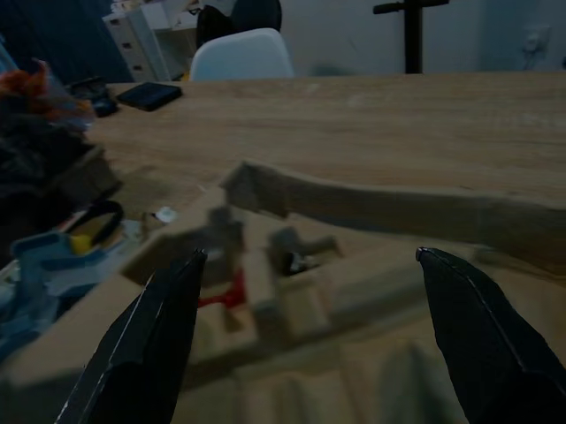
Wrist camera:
distance camera the point at [279, 268]
I need it in cm. Roughly is fine. Just the number.
22
If I'm looking through this camera, how far away is the point at [49, 248] (cm)? Roughly is fine. Just the number.
30
Could you estimate how far the point at [88, 385] is from the camera (cm)? Roughly is fine. Just the number.
6
Depth estimate for the point at [53, 243], please. I need it in cm. Roughly is fine. Just the number.
31
So how far away from us is the point at [267, 238] in this picture (cm)? Roughly is fine. Just the number.
23
So is the point at [348, 86] further from the camera than 100 cm, would you say?
No.
